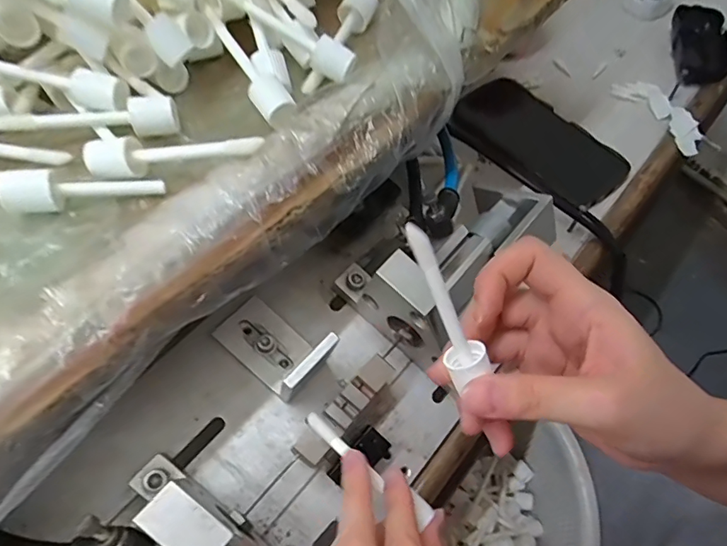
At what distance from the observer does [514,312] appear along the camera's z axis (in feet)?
0.758

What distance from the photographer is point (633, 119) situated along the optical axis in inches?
19.01

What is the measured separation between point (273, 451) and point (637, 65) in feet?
1.784

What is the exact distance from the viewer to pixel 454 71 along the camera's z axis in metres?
0.274

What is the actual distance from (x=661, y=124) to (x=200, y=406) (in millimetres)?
488

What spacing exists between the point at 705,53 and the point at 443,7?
1.546 ft

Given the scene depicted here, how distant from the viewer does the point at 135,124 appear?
271mm

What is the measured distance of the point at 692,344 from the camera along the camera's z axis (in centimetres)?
128.6

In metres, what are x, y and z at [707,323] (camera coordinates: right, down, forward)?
(0.949, 0.139, 1.261)

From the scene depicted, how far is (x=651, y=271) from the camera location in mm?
1264

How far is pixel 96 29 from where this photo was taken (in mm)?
267

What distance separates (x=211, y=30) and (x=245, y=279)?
0.149m

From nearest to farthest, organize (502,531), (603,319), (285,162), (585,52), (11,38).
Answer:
(603,319) → (285,162) → (11,38) → (502,531) → (585,52)

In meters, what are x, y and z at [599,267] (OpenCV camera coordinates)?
(0.199, -0.004, 0.398)

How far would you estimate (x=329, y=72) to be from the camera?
292 mm

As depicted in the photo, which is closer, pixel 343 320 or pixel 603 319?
pixel 603 319

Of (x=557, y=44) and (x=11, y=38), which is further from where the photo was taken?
(x=557, y=44)

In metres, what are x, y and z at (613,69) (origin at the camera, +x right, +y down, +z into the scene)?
(0.272, -0.219, 0.530)

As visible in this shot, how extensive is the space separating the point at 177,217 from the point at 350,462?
0.458 ft

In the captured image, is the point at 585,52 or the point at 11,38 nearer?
the point at 11,38

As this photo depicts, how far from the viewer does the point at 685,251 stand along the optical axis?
3.992 feet

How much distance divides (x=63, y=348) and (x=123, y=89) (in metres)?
0.154

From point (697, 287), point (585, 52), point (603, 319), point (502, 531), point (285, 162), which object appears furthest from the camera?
point (697, 287)
